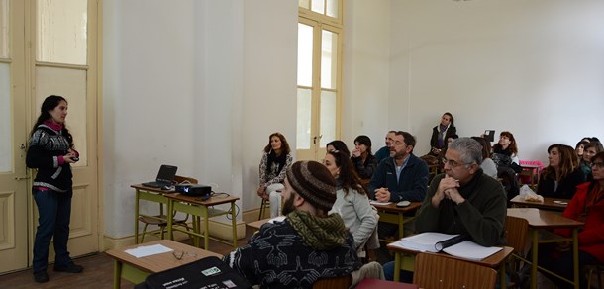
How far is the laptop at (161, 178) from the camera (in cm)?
488.7
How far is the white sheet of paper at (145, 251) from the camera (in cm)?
245.1
